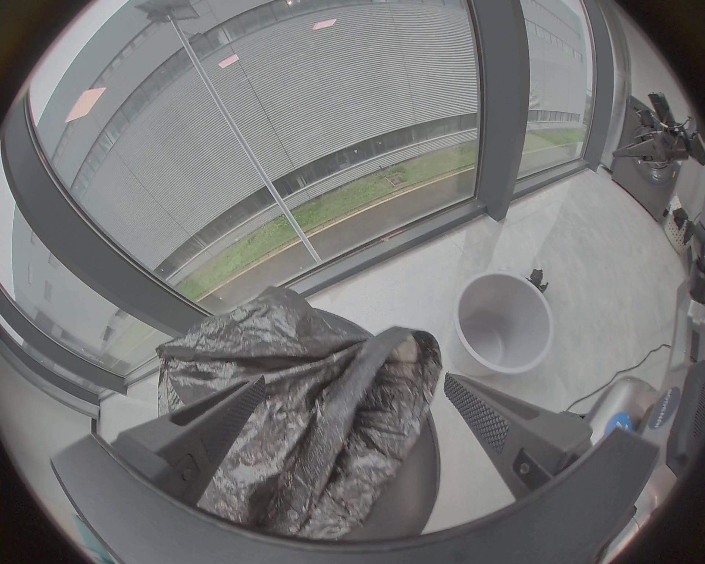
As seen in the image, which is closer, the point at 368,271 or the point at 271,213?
the point at 271,213

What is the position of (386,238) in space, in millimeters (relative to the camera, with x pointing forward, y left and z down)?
(779, -141, -188)

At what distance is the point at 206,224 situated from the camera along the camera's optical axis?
447 millimetres

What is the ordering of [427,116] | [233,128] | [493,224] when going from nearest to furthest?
[233,128]
[427,116]
[493,224]

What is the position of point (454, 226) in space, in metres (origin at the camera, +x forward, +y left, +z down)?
(0.773, -0.454, -0.255)

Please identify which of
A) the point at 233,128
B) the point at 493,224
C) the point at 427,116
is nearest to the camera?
the point at 233,128

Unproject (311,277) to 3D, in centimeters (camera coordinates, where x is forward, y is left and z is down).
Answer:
(78.4, 17.2, -2.5)

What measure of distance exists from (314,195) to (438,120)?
0.487m

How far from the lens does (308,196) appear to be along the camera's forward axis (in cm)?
53.6

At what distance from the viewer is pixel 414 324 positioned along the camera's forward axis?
2.036 ft

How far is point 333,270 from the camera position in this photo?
0.769m

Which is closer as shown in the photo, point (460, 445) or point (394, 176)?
point (460, 445)

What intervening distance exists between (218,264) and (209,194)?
24.3 centimetres

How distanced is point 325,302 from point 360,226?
1.082ft

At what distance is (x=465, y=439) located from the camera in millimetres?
382

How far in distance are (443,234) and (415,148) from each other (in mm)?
389

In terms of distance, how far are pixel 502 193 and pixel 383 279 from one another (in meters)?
0.605

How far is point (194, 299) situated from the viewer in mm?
598

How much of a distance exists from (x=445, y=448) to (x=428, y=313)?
1.393 feet

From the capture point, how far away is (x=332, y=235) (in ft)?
2.240

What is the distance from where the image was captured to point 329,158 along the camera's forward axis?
0.476 metres

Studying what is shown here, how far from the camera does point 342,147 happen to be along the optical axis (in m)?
0.463
